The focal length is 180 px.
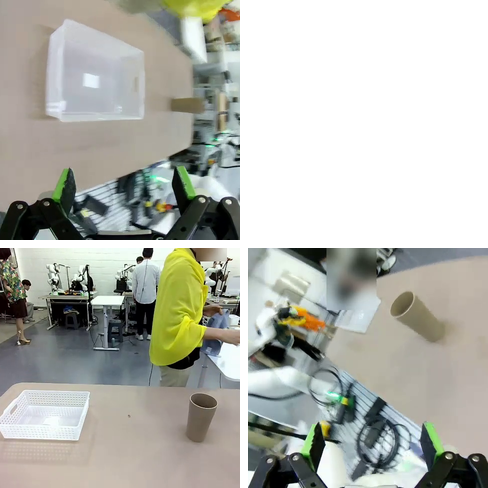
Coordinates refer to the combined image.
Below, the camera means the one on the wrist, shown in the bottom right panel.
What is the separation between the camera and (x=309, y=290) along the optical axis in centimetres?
399.2

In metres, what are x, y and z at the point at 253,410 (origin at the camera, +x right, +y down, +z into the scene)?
(-2.927, 1.053, 3.922)

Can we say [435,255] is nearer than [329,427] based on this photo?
No

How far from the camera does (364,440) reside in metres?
0.77

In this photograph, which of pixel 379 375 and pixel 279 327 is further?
pixel 279 327

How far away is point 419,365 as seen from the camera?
53.1 centimetres

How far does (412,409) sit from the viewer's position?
491mm

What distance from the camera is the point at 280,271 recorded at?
3522 mm

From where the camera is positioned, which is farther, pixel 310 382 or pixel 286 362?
pixel 286 362

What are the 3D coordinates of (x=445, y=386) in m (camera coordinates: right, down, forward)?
(0.199, 0.047, 0.434)

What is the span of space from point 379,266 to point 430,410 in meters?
3.23

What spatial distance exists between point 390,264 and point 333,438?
117.36 inches

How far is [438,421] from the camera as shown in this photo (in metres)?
0.41

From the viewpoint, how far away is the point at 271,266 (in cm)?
336.9

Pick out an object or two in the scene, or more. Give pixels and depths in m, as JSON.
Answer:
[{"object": "cup", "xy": [417, 317], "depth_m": 0.437}]

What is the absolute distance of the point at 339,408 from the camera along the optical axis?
3.304ft

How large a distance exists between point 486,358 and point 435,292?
333mm

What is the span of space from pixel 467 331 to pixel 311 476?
49.2cm
